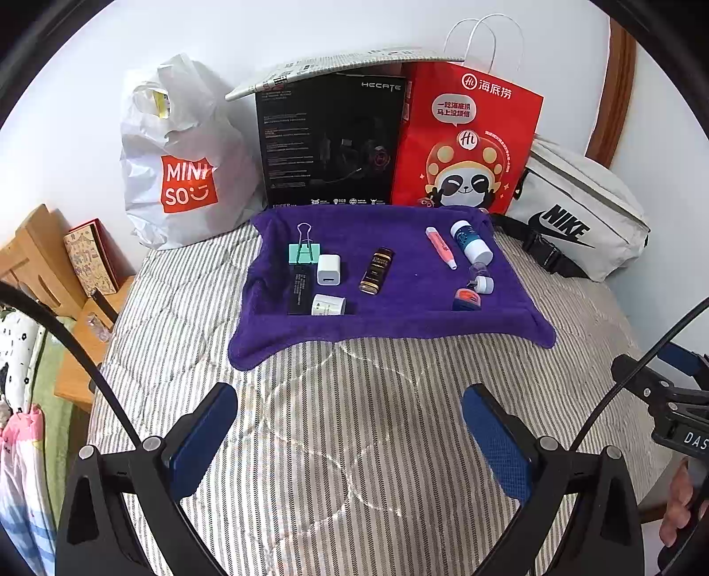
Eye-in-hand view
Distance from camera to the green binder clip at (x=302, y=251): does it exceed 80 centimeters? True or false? false
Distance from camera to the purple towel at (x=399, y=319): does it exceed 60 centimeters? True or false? false
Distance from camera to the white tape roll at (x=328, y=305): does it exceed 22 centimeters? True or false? true
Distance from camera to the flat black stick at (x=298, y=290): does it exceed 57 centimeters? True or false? false
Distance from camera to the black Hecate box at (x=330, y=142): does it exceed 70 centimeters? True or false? false
